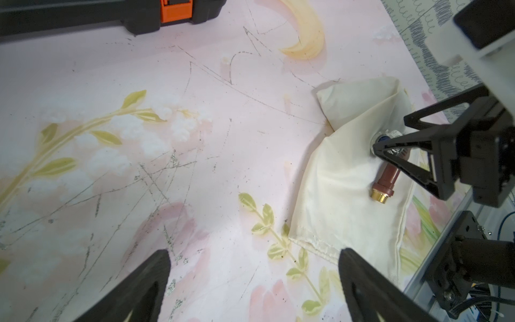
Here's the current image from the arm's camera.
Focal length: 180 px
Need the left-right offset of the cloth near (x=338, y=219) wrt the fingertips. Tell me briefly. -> Probably 12.0 centimeters to the right.
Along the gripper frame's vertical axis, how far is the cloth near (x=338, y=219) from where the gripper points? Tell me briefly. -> Go 10.2 centimeters down.
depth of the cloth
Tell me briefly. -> It's about 25.6 centimeters away.
